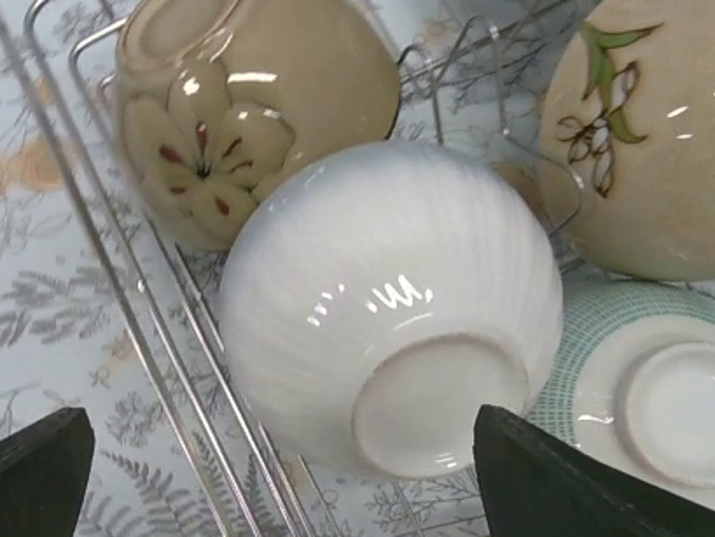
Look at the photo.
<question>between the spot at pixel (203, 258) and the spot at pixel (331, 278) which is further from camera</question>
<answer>spot at pixel (203, 258)</answer>
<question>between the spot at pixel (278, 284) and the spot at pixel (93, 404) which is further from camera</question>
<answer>spot at pixel (93, 404)</answer>
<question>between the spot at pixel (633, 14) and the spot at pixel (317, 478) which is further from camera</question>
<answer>spot at pixel (317, 478)</answer>
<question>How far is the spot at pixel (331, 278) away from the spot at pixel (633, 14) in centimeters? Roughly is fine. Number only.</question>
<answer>14</answer>
